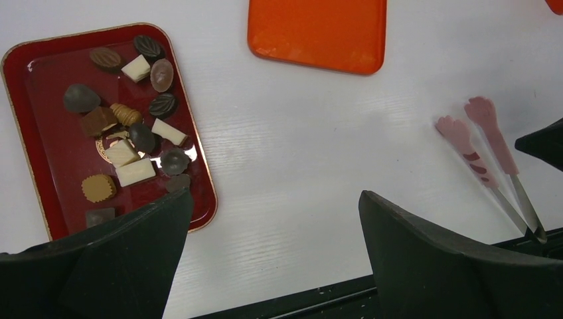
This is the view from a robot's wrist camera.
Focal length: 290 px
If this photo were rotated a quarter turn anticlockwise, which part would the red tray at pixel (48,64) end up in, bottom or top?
bottom
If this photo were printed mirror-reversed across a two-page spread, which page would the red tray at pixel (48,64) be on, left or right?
right
